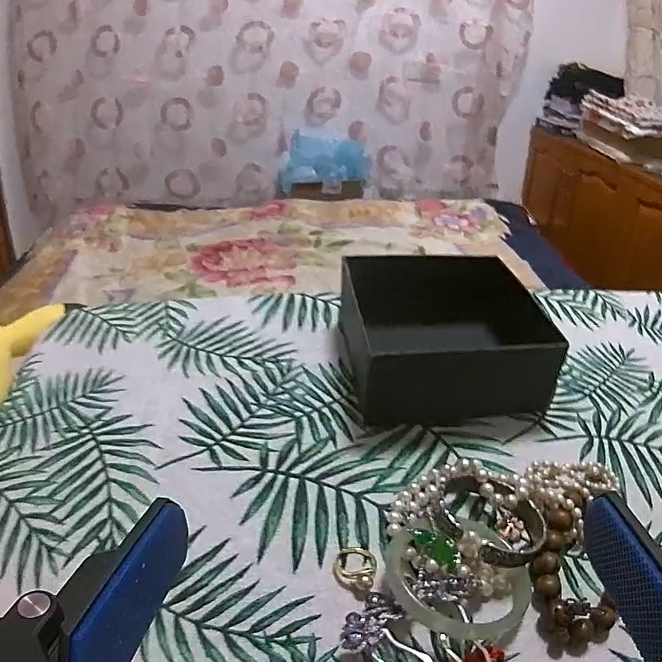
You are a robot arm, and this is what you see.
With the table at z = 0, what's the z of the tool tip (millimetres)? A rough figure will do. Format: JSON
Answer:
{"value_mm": 109}
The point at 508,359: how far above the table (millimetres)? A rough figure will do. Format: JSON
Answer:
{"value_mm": 49}
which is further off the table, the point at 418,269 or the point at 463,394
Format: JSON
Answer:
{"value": "point at 418,269"}
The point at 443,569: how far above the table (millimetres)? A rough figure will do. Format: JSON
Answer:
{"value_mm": 16}
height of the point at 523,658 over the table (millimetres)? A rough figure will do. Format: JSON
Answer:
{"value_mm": 0}
